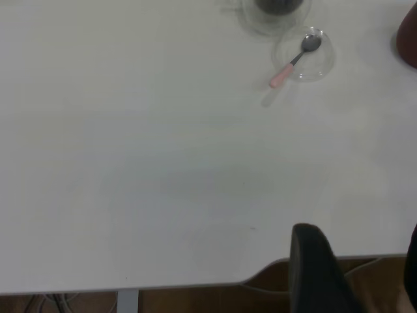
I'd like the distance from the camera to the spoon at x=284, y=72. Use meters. Roughly 0.567 m from the viewpoint.
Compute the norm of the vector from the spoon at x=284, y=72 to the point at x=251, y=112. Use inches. Roughly 3.1 in.
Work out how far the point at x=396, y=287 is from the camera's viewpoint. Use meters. About 1.212 m from the camera.
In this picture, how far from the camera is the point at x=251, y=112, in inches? The depth is 21.5 in.
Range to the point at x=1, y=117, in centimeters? It's 54.1 cm away.
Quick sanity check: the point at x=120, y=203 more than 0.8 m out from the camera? no
